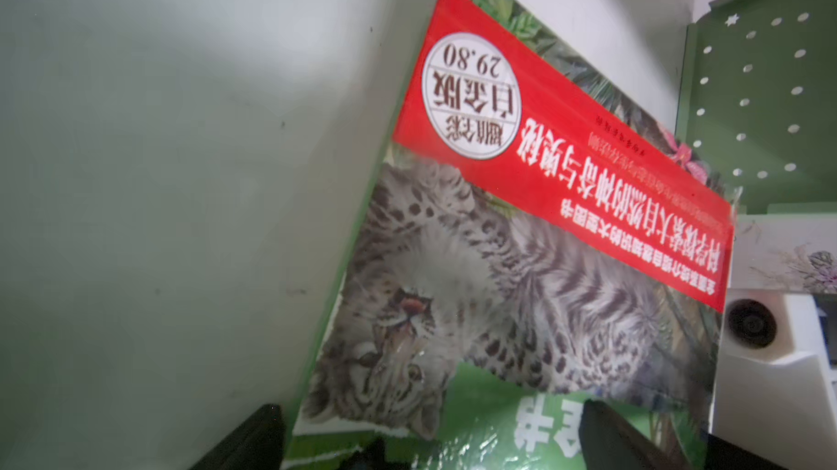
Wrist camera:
What's the along-axis gap between the gripper tips and the cover located at [536, 279] (inches)?
Answer: Roughly 1.2 inches
For the gripper to line up with the cover located at [536, 279], what vertical move in the gripper frame is needed (inches)?
Answer: 1.1 inches up
Which way to the cover located at [536, 279] from the tool tip, left or right?
Answer: Right
